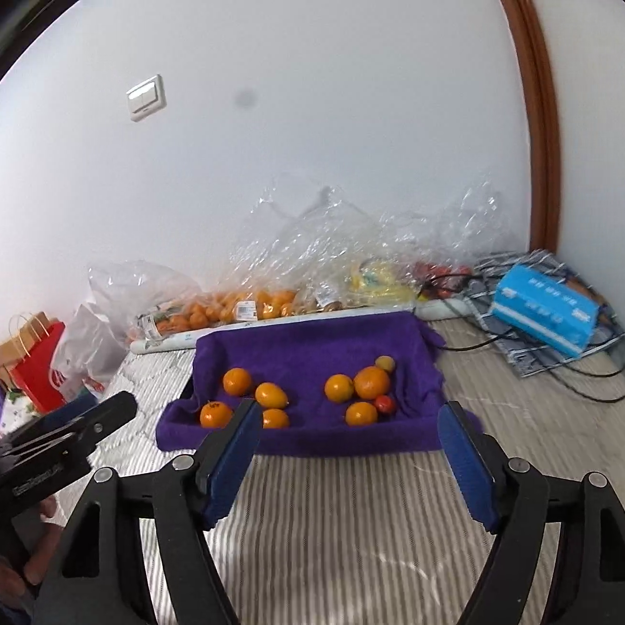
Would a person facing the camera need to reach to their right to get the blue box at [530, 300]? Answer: No.
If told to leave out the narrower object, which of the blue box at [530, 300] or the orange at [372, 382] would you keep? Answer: The blue box.
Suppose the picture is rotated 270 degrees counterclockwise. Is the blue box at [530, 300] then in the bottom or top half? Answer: Bottom.
